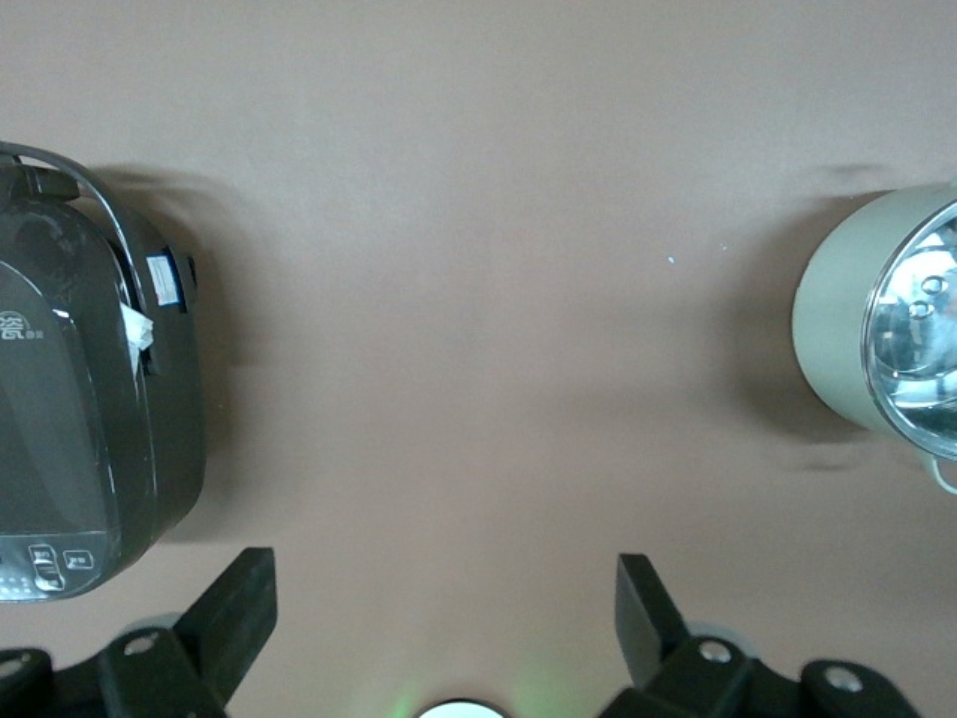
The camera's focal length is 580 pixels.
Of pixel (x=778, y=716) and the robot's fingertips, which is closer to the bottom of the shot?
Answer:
pixel (x=778, y=716)
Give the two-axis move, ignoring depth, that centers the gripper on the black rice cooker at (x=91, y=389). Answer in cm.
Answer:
29.0 left and 1.9 up
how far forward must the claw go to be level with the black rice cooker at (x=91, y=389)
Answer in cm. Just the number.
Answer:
27.9
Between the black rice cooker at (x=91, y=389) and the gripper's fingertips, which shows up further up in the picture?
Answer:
the black rice cooker at (x=91, y=389)
